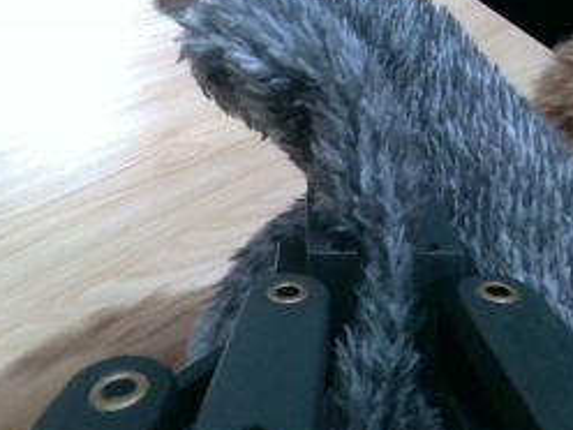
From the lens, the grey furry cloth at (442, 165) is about 10.9 cm away.
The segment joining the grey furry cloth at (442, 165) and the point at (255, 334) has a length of 6.3 cm.
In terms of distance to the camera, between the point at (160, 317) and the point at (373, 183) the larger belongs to the point at (160, 317).
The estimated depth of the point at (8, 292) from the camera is 23.6 cm.
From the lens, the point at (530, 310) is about 6.8 cm away.
